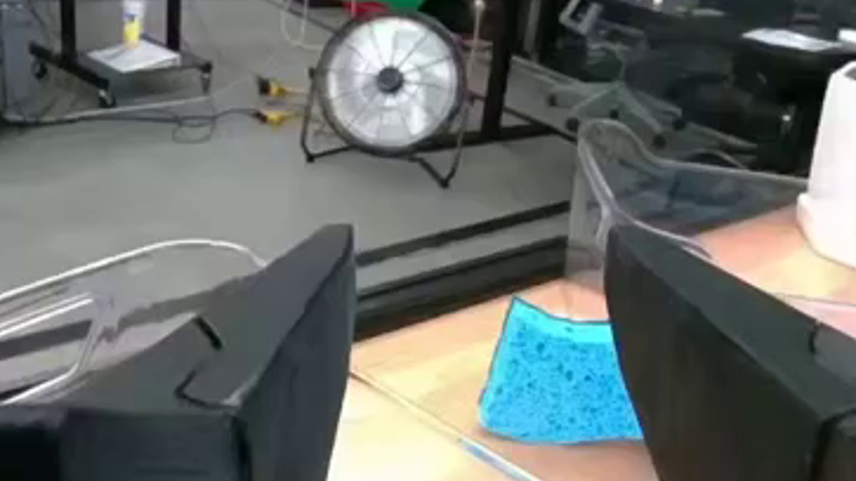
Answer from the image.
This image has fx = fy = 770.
> What's the move from fingertips to the sponge @ (x=552, y=394), per gripper axis?
A: left: 55 mm; down: 168 mm; forward: 186 mm B: left: 55 mm; up: 168 mm; forward: 186 mm C: right: 55 mm; down: 168 mm; forward: 186 mm D: right: 55 mm; up: 168 mm; forward: 186 mm
C: right: 55 mm; down: 168 mm; forward: 186 mm
